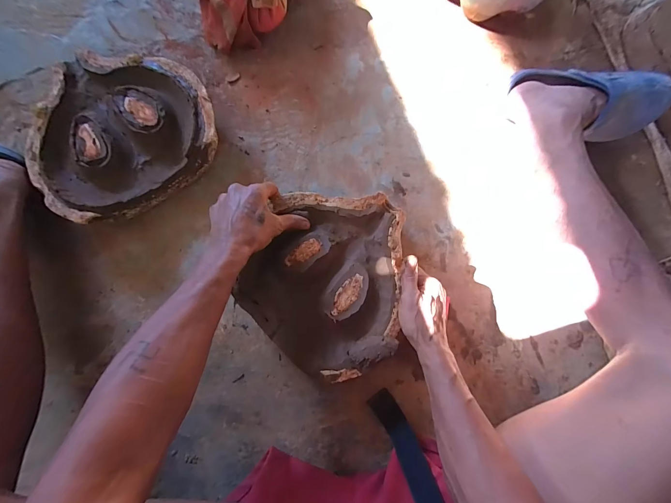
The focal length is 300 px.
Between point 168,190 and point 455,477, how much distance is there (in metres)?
0.548

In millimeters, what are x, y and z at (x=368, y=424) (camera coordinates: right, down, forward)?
(53, 273, 479)

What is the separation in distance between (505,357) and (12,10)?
100.9 centimetres

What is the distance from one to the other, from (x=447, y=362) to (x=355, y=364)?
0.408 ft

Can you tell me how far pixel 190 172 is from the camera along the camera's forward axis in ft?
1.584

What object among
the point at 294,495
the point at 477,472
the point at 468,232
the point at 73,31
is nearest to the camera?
the point at 477,472

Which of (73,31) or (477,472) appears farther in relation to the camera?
(73,31)

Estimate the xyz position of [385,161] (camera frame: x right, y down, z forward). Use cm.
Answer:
(8.8, -16.0, 53.7)

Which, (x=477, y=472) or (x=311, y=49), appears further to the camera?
(x=311, y=49)

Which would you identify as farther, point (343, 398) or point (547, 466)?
point (343, 398)

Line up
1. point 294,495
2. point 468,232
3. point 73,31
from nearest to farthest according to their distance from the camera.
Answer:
point 294,495
point 73,31
point 468,232

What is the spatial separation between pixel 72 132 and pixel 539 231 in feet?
2.853

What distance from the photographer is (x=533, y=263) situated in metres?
0.682

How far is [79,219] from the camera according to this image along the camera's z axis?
1.418 ft

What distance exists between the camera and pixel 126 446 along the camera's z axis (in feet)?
0.786

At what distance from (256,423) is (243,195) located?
34.8 cm

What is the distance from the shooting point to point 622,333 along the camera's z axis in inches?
14.58

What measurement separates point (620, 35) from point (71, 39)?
1.007m

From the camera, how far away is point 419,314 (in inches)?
16.10

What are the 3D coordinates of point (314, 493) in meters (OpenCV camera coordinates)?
(-0.030, 0.338, 0.424)

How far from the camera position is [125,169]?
460 millimetres

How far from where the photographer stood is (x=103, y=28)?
1.729 feet

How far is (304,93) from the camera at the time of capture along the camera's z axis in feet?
1.781
